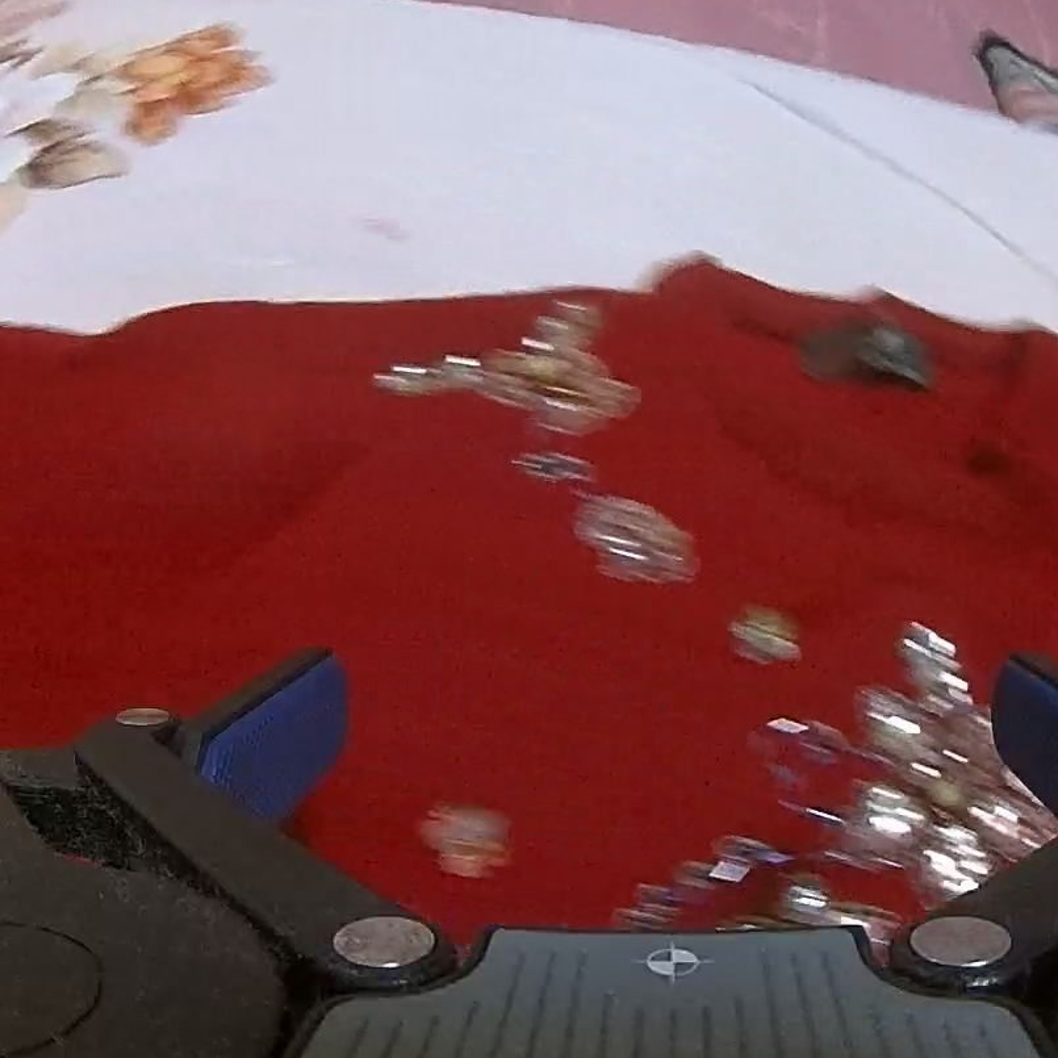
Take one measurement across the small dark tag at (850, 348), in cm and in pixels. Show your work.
Real span ~ 4.3 cm
Opposite edges: (801, 342), (930, 359)
Span in the image = sqrt((930 - 801)**2 + (359 - 342)**2) = 130 px
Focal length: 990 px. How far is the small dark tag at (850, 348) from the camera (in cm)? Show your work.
Distance = focal length * real span / span in the image = 990 * 4.3 / 130 = 32.7 cm
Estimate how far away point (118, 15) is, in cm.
39.8
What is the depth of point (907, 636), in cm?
23.9
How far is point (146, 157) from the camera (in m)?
0.333
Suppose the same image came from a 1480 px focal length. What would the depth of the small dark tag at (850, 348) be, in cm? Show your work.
Distance = focal length * real span / span in the image = 1480 * 4.3 / 130 = 49.0 cm
